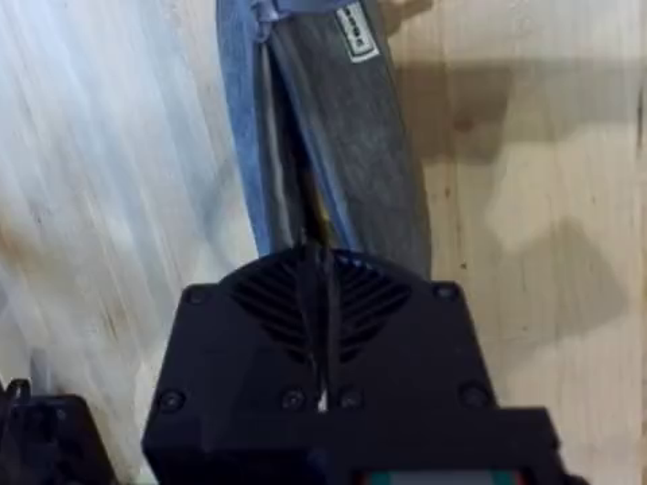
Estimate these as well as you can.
How far does the camera sit from the spot at (50, 177) (inches)? Roughly is fine. The estimated depth of the spot at (50, 177) from the camera is 12 inches.
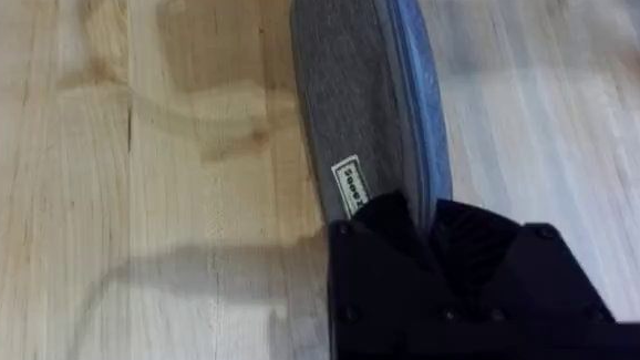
How far does the camera sit from the spot at (167, 172) (inches)? Roughly is fine. The estimated depth of the spot at (167, 172) from the camera is 10 inches.
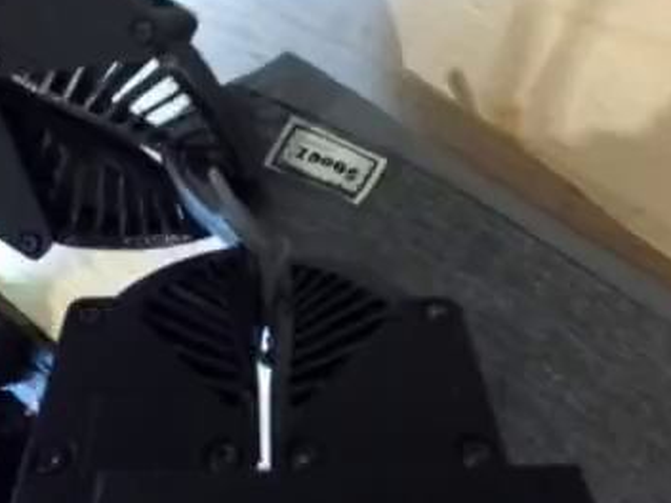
How far does the camera sit from the spot at (643, 241) (inches)? Roughly is fine. The estimated depth of the spot at (643, 241) from the camera is 11 inches.
